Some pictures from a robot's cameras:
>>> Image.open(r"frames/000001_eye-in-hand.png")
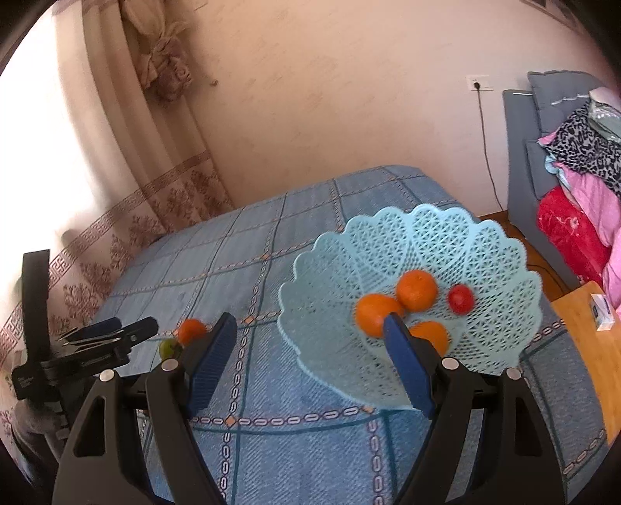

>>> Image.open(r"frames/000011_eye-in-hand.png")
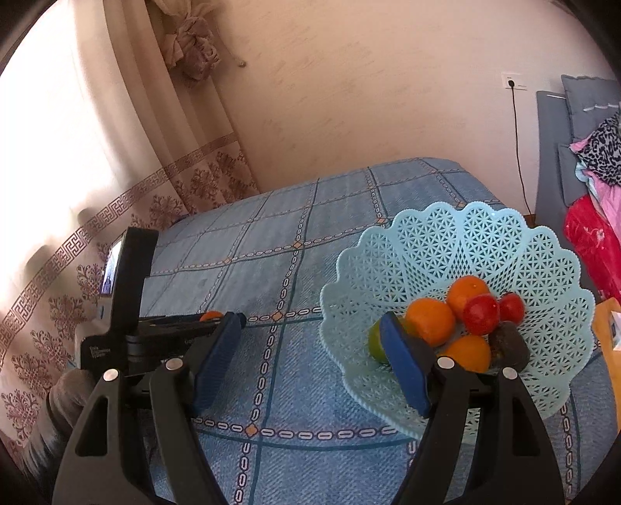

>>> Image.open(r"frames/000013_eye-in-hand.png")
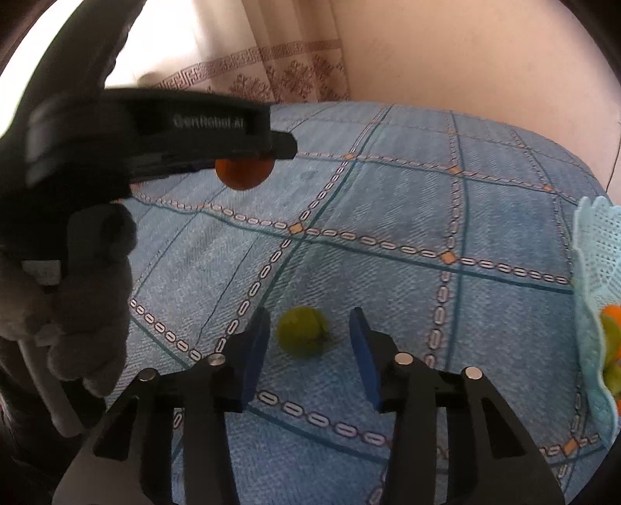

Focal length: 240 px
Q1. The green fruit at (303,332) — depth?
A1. 12.1 centimeters

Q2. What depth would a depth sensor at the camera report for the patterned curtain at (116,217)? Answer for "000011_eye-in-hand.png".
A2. 51.6 centimeters

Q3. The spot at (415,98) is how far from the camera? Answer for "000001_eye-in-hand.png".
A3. 90.9 centimeters

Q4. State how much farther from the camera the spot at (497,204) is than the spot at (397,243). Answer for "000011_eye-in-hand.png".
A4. 4.2 centimeters

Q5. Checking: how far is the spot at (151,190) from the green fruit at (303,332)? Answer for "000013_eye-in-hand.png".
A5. 36.9 centimeters

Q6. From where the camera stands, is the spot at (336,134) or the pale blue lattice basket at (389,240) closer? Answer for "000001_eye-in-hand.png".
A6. The pale blue lattice basket at (389,240)

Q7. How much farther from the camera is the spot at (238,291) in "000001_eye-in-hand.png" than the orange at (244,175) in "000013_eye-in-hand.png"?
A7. 19.7 centimeters

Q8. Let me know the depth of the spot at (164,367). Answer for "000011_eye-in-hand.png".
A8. 6.9 centimeters

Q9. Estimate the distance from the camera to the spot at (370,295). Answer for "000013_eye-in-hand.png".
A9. 15.1 centimeters

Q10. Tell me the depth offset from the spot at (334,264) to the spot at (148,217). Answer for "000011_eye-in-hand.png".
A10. 37.4 centimeters

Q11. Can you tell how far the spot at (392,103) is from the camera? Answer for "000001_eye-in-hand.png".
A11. 94.3 centimeters

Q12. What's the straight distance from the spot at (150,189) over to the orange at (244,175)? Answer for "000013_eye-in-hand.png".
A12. 32.3 centimeters

